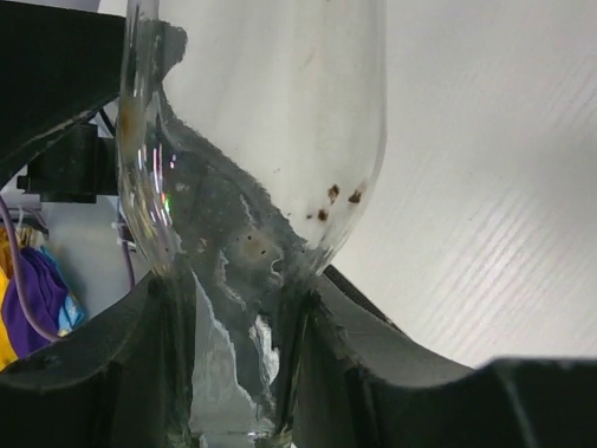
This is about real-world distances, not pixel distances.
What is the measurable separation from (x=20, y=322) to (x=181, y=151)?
0.77 m

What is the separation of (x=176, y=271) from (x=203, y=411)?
2.9 cm

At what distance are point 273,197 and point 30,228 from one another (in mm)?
835

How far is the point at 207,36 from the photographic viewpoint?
0.319 feet

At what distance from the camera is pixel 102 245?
2.138ft

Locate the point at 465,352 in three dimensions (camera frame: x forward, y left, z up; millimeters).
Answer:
(312, -96, -75)

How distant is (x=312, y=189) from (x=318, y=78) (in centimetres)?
2.2

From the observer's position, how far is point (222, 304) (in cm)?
10.3

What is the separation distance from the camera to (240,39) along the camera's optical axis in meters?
0.10

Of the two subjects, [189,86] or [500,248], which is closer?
[189,86]

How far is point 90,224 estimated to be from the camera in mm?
682

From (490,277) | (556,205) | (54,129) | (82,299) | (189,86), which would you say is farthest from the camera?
(82,299)

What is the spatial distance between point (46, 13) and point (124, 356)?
14.9 centimetres

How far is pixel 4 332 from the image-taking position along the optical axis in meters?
0.84

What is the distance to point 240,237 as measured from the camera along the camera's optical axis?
0.10 meters

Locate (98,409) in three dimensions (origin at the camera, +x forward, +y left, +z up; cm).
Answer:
(6.1, 2.5, -2.3)

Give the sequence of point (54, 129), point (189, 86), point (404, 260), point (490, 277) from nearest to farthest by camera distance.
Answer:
point (189, 86) → point (54, 129) → point (490, 277) → point (404, 260)

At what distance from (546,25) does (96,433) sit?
29.7 centimetres

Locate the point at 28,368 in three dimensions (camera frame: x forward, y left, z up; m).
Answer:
(0.067, 0.037, -0.020)

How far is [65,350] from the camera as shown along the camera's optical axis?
78 mm

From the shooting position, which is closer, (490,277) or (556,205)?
(556,205)

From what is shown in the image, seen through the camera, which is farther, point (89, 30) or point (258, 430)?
point (89, 30)

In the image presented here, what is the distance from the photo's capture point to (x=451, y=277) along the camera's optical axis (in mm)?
318
